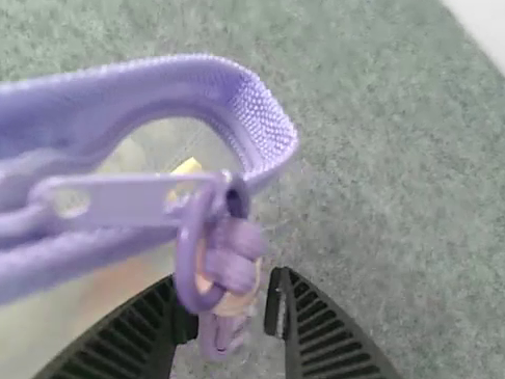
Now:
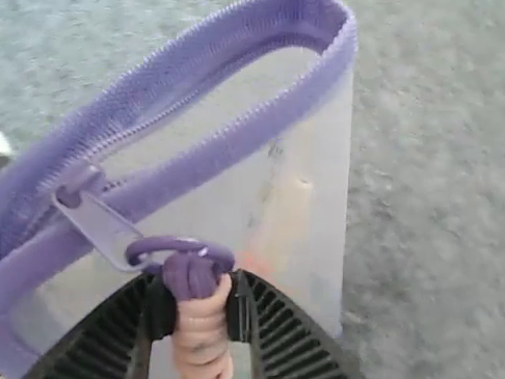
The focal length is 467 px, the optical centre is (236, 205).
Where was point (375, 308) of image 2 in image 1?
hidden
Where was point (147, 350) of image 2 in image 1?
on the gripper
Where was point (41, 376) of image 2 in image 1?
on the gripper
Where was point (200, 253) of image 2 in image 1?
moved
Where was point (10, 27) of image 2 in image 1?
out of view
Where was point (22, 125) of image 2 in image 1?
out of view
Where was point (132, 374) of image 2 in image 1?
on the gripper
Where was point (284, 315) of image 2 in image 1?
on the gripper
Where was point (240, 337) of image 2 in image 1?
on the gripper
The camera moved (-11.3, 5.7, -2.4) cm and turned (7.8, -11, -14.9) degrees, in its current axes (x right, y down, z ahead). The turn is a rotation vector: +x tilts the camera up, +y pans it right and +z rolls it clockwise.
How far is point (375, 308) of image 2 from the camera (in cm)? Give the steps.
Same point in image 1: hidden, so can't triangulate
Estimated depth ~ 28.9 cm
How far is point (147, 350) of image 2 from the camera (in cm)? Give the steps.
Same point in image 1: it moves with the camera, so can't triangulate
Estimated depth ~ 10.3 cm
